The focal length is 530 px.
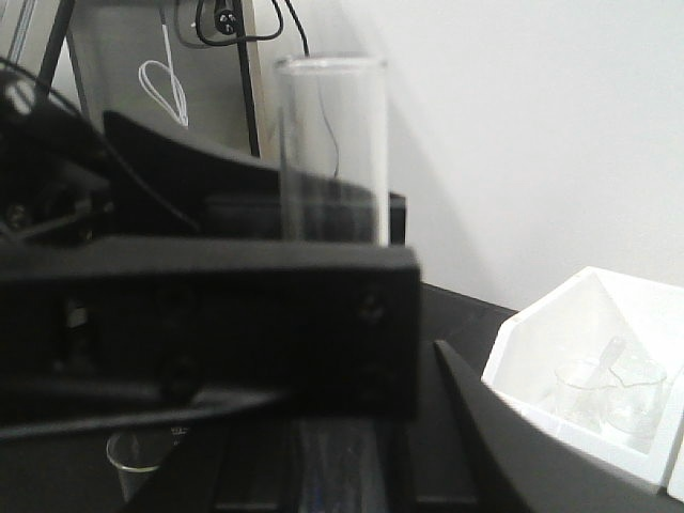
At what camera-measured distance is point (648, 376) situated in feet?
1.925

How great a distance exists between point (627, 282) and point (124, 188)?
59.8 cm

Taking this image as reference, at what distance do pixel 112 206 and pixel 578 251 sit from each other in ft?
2.141

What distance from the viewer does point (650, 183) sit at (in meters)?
0.614

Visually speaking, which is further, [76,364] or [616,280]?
[616,280]

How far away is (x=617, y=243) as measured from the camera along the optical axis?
0.654 metres

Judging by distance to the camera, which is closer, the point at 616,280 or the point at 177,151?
the point at 177,151

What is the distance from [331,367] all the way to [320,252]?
16mm

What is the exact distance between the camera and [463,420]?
8.4 cm

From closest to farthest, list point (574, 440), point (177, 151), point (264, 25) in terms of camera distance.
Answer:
point (177, 151) < point (574, 440) < point (264, 25)

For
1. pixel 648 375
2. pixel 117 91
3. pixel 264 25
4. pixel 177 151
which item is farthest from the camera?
pixel 264 25

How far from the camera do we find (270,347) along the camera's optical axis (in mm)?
73

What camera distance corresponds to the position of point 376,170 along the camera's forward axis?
0.272 feet

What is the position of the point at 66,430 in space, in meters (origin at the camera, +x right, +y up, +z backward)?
(-0.038, -0.026, -0.075)

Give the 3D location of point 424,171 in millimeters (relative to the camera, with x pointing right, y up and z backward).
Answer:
(132, 109, -842)

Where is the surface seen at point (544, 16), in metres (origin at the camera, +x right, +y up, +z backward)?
(0.250, 0.275, -0.660)

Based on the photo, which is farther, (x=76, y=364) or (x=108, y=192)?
(x=108, y=192)

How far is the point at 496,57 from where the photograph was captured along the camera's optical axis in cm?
71.7

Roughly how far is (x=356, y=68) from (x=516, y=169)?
0.696 meters

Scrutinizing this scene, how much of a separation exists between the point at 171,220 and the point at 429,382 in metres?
0.094

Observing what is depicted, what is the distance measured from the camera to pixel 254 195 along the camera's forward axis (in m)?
0.153

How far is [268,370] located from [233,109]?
2.883 ft

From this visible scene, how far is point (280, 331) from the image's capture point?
0.072 m
